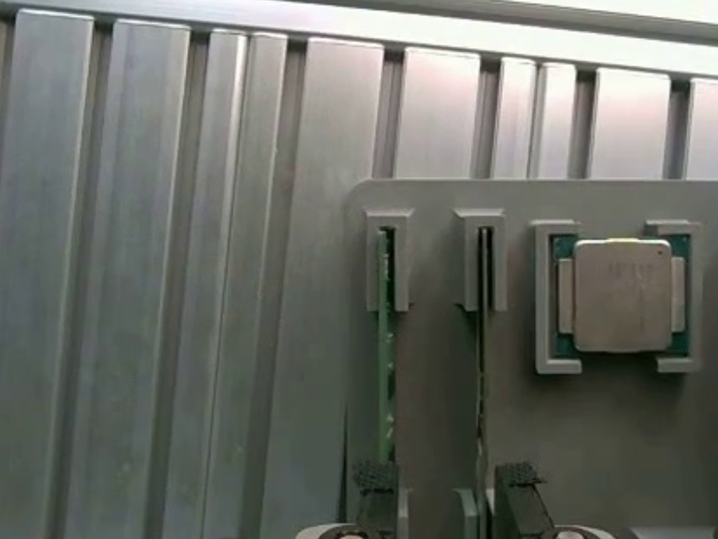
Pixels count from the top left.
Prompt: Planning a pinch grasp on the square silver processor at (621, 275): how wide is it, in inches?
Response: Around 1.5 in, I'd say.

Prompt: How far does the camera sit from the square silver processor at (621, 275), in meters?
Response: Depth: 0.261 m.

